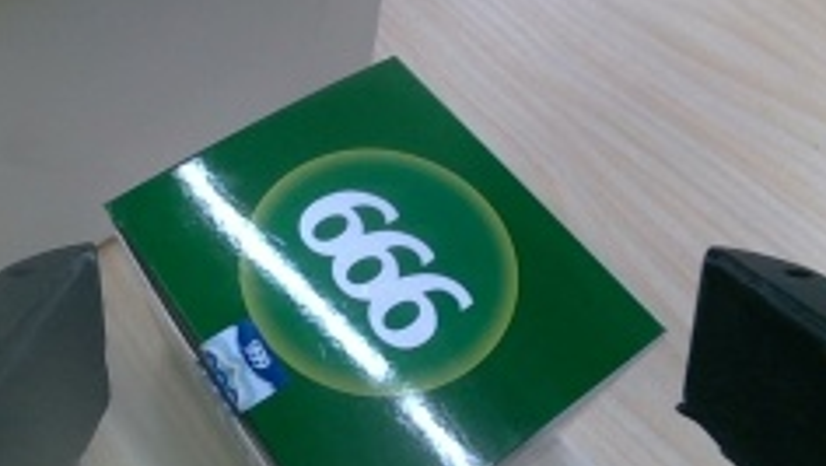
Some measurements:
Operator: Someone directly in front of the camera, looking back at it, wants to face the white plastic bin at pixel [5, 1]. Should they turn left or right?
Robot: right
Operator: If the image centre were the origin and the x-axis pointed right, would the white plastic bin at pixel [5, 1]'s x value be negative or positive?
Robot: negative
